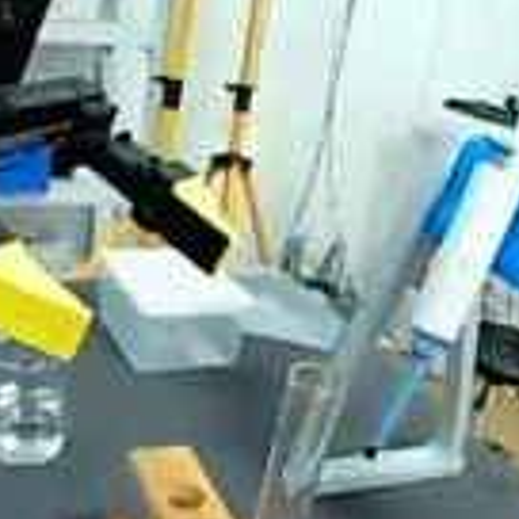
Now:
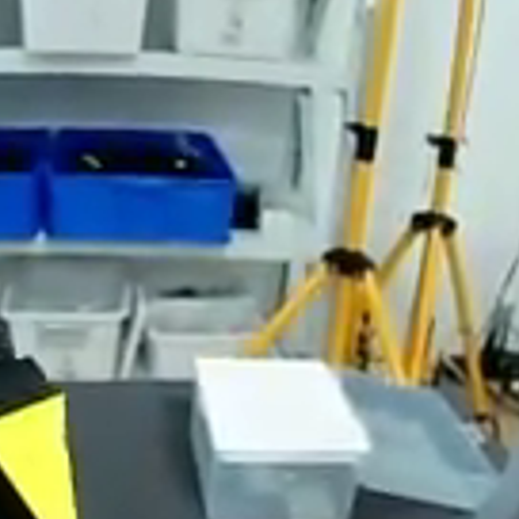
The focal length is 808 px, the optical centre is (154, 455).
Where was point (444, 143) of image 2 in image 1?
[240, 90]
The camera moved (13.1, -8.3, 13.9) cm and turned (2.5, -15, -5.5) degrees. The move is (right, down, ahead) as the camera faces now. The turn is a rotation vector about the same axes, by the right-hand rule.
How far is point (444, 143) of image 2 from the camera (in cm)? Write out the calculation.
Same point in image 1: (240, 90)
Lens distortion: too large to triangulate
Depth by eye ≈ 174.8 cm
